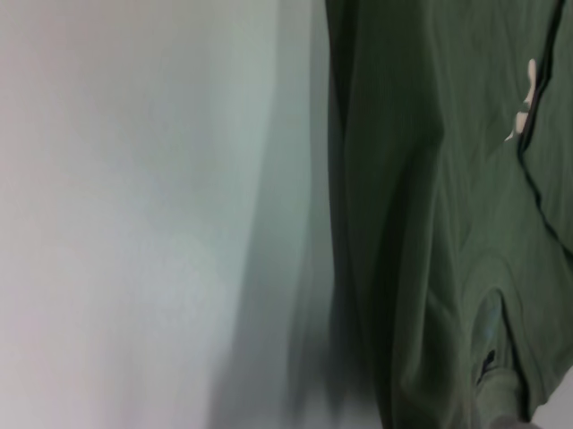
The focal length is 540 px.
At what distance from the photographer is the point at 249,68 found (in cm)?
16.0

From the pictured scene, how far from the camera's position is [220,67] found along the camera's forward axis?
15.1cm

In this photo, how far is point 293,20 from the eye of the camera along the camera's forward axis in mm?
173

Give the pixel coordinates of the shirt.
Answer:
(430, 223)

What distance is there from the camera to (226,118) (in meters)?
0.156
